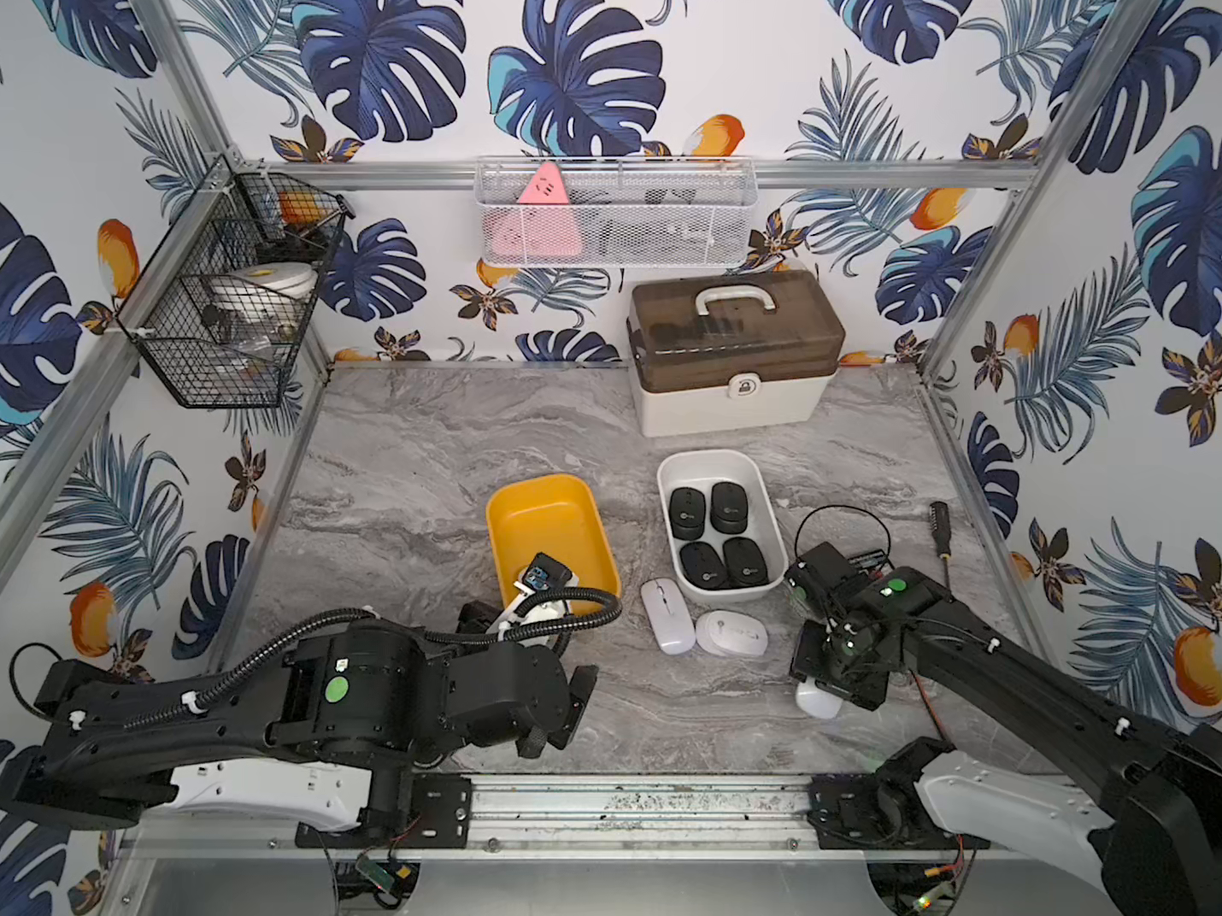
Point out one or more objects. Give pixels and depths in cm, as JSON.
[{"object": "black wire basket", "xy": [225, 306], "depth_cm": 82.0}, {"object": "white bowl in basket", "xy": [264, 287], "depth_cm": 81.0}, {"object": "pink triangle object", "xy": [537, 223], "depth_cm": 89.1}, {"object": "brown lid storage case", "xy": [733, 350], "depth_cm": 95.8}, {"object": "black handle screwdriver", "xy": [941, 510], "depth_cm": 100.4}]
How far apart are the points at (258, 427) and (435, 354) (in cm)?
34.9
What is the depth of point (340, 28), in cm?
81.0
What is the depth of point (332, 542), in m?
0.990
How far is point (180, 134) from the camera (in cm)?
86.4
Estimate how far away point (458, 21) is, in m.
0.807
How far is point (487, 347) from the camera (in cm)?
124.8
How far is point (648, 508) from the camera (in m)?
1.039
